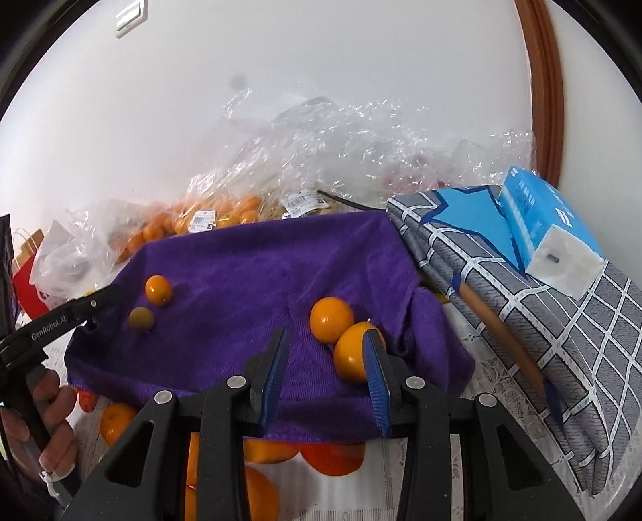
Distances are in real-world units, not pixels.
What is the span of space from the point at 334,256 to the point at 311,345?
95 millimetres

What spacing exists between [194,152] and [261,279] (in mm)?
311

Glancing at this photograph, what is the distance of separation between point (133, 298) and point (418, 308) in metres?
0.31

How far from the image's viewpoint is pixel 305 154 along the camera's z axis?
1.087ft

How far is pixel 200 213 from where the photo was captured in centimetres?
34.6

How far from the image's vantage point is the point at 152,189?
1.307ft

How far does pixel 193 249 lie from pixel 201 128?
24.1 centimetres

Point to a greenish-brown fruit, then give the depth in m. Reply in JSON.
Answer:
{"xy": [141, 318], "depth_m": 0.188}

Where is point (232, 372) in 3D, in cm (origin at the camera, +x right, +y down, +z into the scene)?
(-6.7, 7.2, 16.0)

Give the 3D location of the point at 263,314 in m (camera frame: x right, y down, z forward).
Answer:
(-0.052, 0.035, 0.199)

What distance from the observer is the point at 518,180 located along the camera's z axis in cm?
20.2

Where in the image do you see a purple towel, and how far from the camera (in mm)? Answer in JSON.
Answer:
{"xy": [249, 265], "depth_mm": 262}

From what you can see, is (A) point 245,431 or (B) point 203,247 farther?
(B) point 203,247

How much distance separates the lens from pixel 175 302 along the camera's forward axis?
0.743 feet

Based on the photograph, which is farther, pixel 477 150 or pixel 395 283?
pixel 477 150

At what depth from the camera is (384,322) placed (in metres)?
0.17

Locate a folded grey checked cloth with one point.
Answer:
(562, 329)

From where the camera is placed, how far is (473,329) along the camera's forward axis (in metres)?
0.17

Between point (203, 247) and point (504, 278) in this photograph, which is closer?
point (504, 278)

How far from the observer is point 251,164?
350 mm

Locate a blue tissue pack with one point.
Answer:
(542, 237)

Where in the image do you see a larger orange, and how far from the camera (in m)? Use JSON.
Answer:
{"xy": [350, 359], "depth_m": 0.133}
